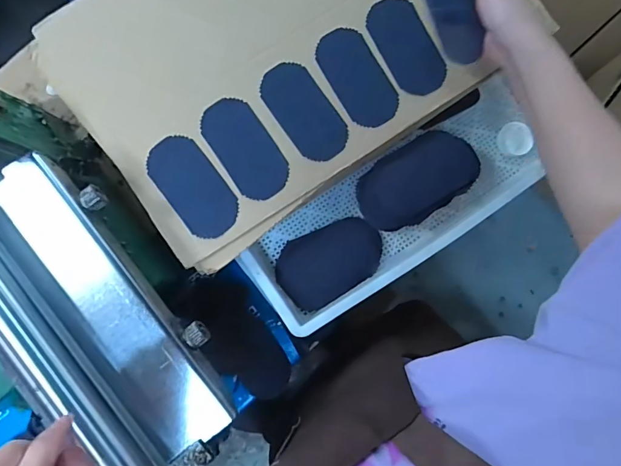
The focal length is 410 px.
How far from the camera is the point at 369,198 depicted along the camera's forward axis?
55.9 cm

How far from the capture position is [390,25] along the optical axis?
0.505 m

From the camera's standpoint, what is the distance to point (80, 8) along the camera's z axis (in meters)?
0.518

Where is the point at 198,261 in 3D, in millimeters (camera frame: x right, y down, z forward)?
(-129, 33, 498)

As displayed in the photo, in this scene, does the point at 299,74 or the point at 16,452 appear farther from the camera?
the point at 299,74

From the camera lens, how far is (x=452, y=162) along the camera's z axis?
539 millimetres

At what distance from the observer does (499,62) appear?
47.3cm

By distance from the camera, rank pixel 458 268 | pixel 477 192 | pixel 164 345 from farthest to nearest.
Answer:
pixel 458 268 → pixel 477 192 → pixel 164 345

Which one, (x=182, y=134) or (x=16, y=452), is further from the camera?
(x=182, y=134)

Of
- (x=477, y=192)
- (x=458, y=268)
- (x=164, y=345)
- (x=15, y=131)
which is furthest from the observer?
(x=458, y=268)

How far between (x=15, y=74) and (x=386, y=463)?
744 millimetres

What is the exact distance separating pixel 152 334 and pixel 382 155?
0.339m

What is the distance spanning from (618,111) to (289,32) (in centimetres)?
121.8

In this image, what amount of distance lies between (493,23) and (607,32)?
0.996m

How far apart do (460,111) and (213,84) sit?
0.334 meters

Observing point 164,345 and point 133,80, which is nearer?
point 164,345

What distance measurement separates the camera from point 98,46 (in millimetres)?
517

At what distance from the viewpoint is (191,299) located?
65.3cm

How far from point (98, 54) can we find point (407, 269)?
46.2cm

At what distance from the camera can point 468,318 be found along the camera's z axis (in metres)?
1.170

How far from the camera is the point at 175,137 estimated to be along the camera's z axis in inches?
20.24

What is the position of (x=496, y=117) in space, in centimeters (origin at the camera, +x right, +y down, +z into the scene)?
(26.7, -16.6, 57.2)

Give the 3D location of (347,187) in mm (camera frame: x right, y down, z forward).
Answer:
(51, -61, 557)
